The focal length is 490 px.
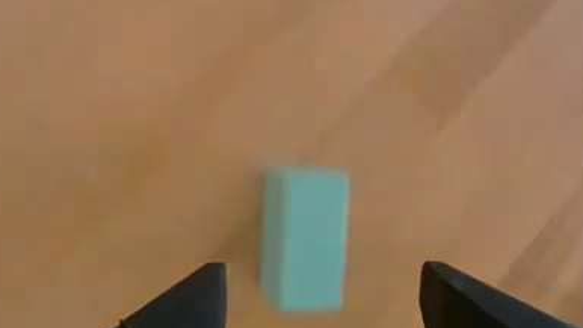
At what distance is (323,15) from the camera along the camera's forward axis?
0.25m

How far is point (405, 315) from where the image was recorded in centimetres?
28.0

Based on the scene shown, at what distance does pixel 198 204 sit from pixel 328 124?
0.08 m

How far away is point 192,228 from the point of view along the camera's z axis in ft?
0.74

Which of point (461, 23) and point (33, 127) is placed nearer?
point (33, 127)

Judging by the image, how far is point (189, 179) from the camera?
224 mm

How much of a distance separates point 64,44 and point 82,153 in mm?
45

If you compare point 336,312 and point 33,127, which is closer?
point 33,127

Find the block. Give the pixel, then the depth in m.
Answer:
(307, 239), 0.221 m

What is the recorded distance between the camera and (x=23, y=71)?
7.61 inches

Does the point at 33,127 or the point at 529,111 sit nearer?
the point at 33,127

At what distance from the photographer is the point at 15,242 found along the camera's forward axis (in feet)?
0.64

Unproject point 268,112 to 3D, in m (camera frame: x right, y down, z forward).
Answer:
(-0.012, -0.024, 0.238)

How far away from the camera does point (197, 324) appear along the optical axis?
7.7 cm

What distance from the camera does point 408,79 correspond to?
27.0 cm

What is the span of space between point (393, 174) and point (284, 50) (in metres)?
0.09

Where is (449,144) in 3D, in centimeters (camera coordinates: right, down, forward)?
(9.0, -1.1, 28.5)

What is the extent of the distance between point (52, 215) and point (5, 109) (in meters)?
0.05
